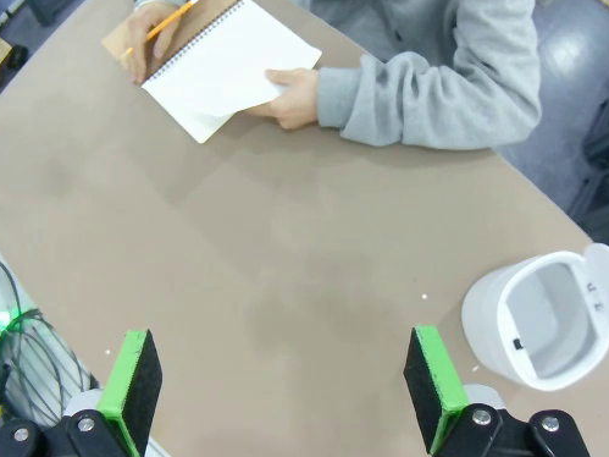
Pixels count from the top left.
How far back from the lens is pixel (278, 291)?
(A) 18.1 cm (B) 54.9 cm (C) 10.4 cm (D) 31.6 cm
(B) 54.9 cm
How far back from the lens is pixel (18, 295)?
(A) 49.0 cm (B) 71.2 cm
(B) 71.2 cm
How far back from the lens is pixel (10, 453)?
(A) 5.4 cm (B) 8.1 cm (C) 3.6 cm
(B) 8.1 cm
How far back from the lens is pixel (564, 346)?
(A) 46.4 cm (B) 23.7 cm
(A) 46.4 cm
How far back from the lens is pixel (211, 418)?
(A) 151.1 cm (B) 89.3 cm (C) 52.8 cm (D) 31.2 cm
(C) 52.8 cm
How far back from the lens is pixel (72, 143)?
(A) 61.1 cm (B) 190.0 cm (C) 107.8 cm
(A) 61.1 cm
